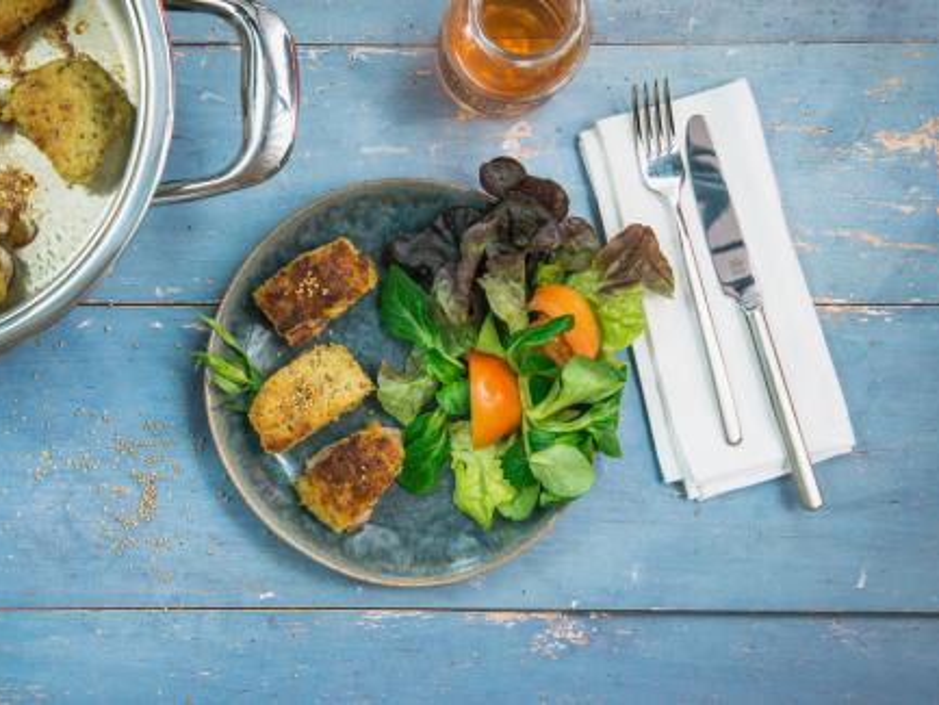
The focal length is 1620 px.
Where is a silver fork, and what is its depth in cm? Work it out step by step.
Location: (666, 187)
Endpoints: (645, 87), (736, 443)
Span in pixels = √((736 − 645)² + (443 − 87)²) = 367 px
True span ≈ 20.4 cm
Depth = focal length × true span / span in pixels = 1620 × 20.4 / 367 = 90.0 cm
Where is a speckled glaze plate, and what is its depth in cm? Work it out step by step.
Location: (269, 480)
Endpoints: (313, 202), (391, 584)
Span in pixels = √((391 − 313)² + (584 − 202)²) = 390 px
True span ≈ 21.1 cm
Depth = focal length × true span / span in pixels = 1620 × 21.1 / 390 = 87.6 cm
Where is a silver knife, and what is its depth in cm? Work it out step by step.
Location: (747, 293)
Endpoints: (690, 120), (816, 506)
Span in pixels = √((816 − 690)² + (506 − 120)²) = 406 px
True span ≈ 22.5 cm
Depth = focal length × true span / span in pixels = 1620 × 22.5 / 406 = 89.8 cm
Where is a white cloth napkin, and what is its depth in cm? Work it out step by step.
Location: (679, 328)
Endpoints: (675, 103), (757, 480)
Span in pixels = √((757 − 675)² + (480 − 103)²) = 386 px
True span ≈ 21.6 cm
Depth = focal length × true span / span in pixels = 1620 × 21.6 / 386 = 90.7 cm
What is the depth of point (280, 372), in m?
0.87
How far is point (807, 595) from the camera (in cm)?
92.0
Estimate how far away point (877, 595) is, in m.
0.92
